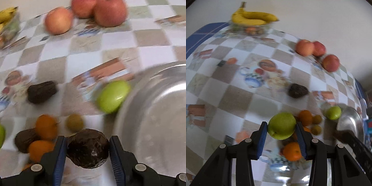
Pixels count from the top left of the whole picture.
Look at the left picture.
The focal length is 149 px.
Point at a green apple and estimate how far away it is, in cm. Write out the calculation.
Pixel: (113, 95)
Edges: (102, 111), (123, 79)
Size in the image = √((123 - 102)² + (111 - 79)²) = 38 px
Actual size ≈ 5.0 cm
Distance = focal length · actual size / size in the image = 149 · 5.0 / 38 = 19.6 cm
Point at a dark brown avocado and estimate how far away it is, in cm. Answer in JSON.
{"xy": [88, 148], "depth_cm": 10.8}
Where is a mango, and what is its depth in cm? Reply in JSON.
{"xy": [0, 132], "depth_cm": 17.3}
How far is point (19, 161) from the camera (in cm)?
20.7
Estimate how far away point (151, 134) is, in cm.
17.8
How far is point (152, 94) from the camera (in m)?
0.192
